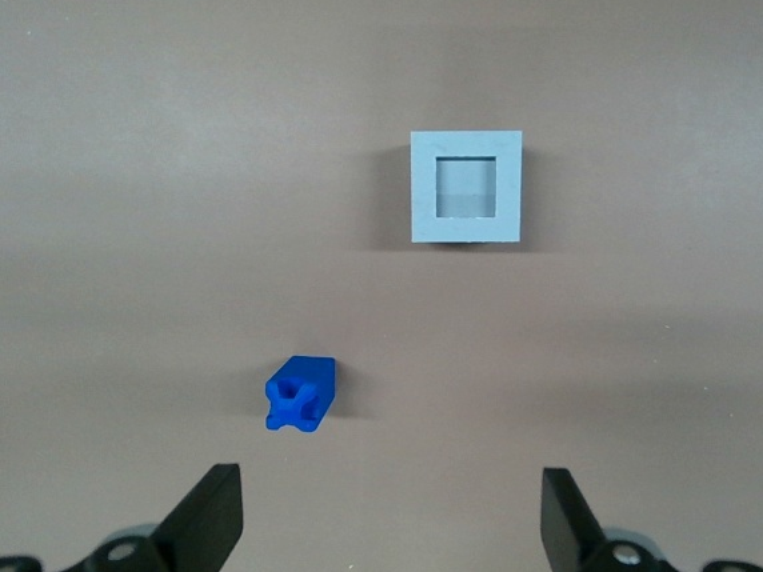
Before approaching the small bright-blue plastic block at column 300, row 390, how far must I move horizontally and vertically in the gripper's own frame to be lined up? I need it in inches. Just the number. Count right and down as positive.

-4.3, 2.9

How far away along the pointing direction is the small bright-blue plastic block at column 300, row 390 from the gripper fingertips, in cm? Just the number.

29.2

